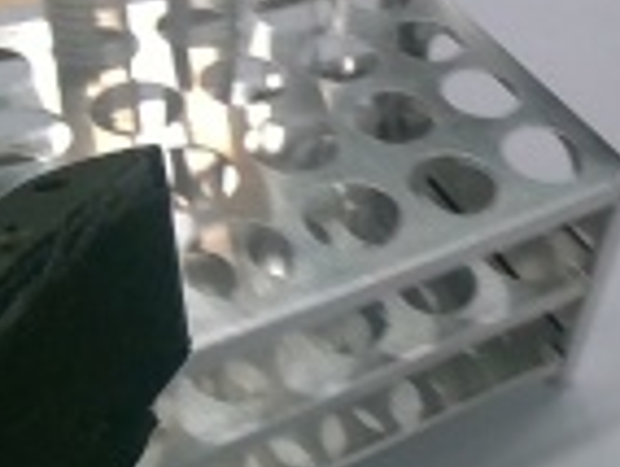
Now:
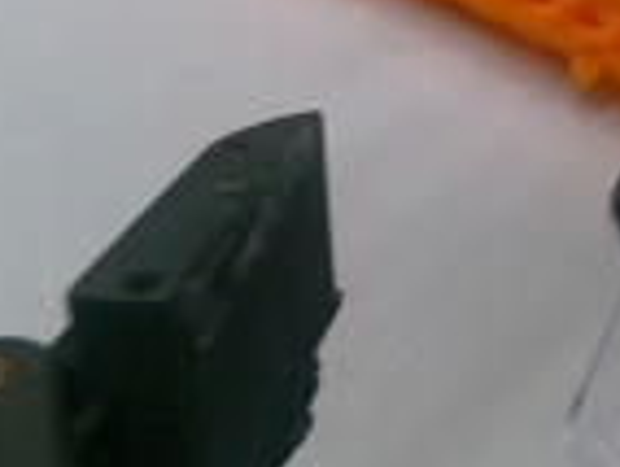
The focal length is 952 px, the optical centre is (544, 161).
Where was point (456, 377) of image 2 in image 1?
out of view
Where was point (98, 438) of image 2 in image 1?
on the gripper
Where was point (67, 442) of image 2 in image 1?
on the gripper
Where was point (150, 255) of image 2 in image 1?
on the gripper
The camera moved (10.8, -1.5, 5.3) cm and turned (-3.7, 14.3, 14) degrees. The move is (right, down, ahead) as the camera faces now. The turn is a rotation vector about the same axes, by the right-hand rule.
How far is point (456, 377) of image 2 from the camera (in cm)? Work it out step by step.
Match in image 1: out of view, so can't triangulate
Estimated depth: about 24.4 cm
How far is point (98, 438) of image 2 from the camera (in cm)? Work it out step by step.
Match in image 1: it moves with the camera, so can't triangulate
Estimated depth: about 7.0 cm
